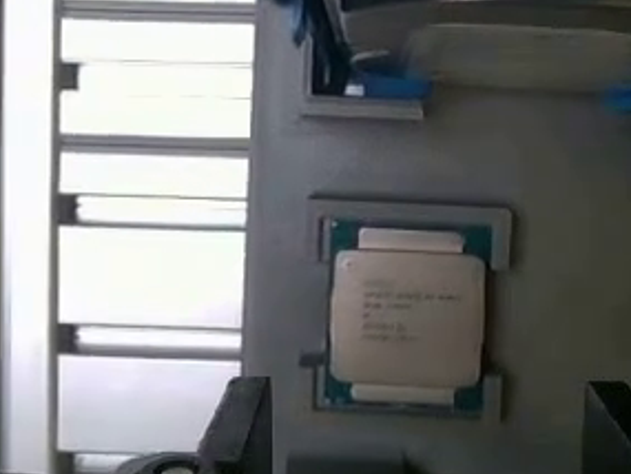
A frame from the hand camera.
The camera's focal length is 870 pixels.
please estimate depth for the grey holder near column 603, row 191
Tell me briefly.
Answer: It's about 248 millimeters away.
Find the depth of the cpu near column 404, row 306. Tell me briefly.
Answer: The camera is 242 millimeters from the cpu near column 404, row 306.
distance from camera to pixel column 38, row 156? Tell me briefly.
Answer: Close to 266 millimeters.
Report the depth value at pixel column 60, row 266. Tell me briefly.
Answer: Depth: 271 millimeters.
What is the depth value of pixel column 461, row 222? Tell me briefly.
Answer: About 242 millimeters from the camera.
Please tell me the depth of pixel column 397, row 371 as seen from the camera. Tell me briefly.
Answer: That's 244 millimeters.
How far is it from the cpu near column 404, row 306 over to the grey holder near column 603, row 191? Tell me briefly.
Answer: Looks like 67 millimeters.
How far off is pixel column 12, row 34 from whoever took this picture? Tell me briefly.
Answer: It's 263 millimeters away.
